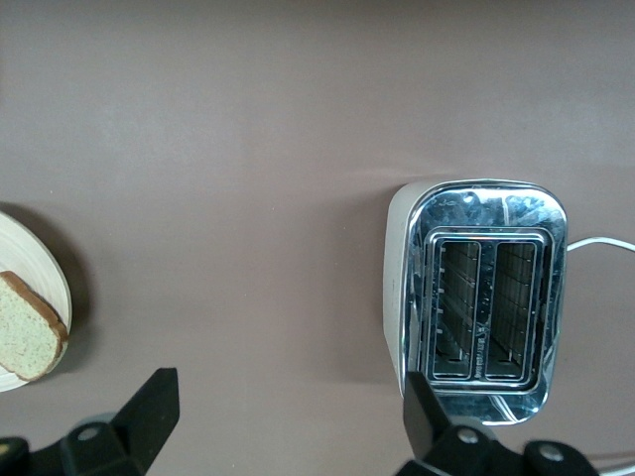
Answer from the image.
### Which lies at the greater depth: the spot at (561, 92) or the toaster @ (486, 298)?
spot at (561, 92)

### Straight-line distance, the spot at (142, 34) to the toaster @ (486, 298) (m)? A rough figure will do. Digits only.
0.54

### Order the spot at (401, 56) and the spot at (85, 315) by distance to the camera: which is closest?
spot at (401, 56)

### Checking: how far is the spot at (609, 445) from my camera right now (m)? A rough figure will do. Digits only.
0.57

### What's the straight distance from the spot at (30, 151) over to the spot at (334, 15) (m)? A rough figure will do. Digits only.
0.47

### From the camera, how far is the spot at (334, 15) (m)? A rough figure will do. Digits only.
0.50

